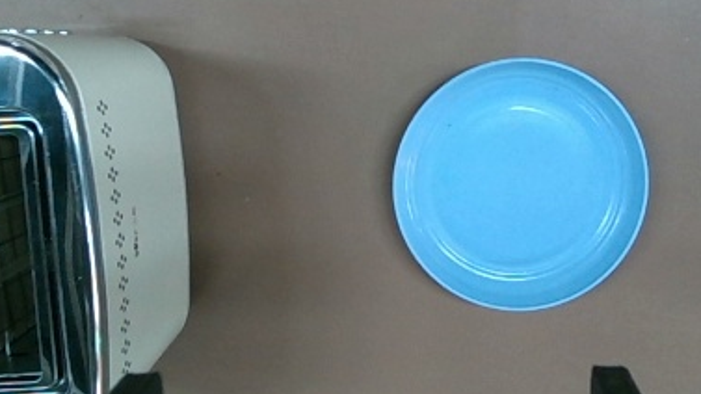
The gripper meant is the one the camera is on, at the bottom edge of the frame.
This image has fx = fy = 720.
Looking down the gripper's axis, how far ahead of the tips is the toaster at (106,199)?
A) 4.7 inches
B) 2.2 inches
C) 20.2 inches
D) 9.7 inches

D) 9.7 inches

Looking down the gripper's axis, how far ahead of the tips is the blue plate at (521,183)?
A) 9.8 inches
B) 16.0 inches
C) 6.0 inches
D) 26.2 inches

B) 16.0 inches

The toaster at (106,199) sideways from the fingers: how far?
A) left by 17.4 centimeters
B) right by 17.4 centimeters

A) left by 17.4 centimeters

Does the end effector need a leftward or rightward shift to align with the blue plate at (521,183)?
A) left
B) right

B) right

